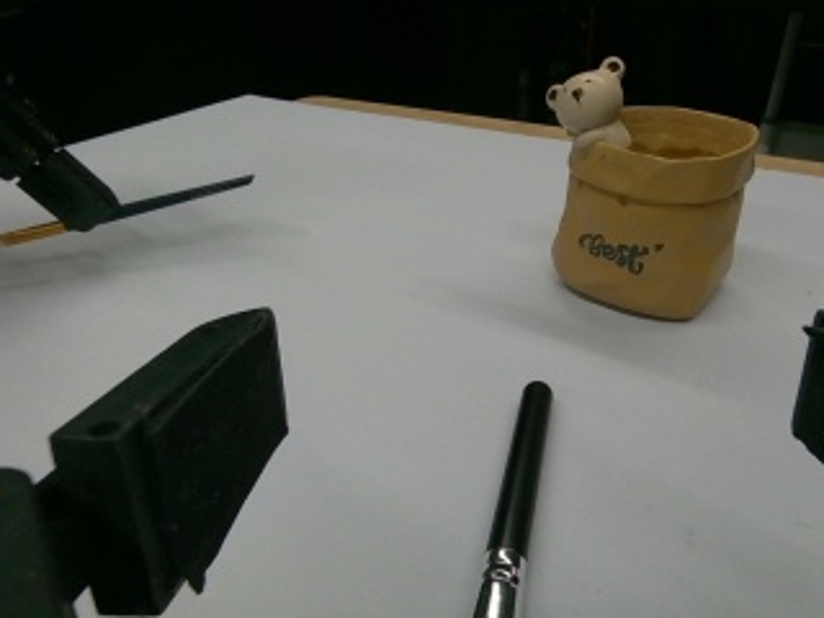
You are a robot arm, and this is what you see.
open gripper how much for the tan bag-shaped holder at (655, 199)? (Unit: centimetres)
7.2 centimetres
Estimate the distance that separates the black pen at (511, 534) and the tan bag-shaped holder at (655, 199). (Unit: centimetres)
13.8 centimetres
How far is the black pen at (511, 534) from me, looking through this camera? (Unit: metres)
0.156 metres
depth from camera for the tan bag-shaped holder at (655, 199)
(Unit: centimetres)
22.1 centimetres
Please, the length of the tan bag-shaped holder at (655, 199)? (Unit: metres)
0.101 metres
